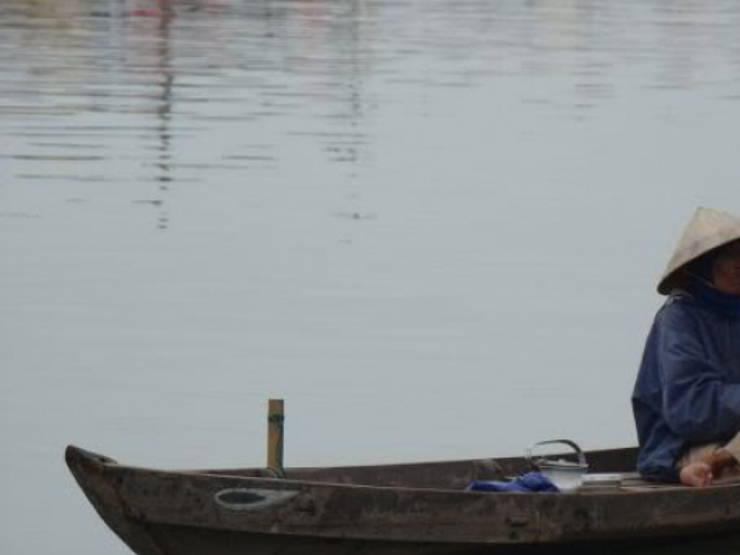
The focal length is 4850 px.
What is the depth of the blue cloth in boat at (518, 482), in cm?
1892.2
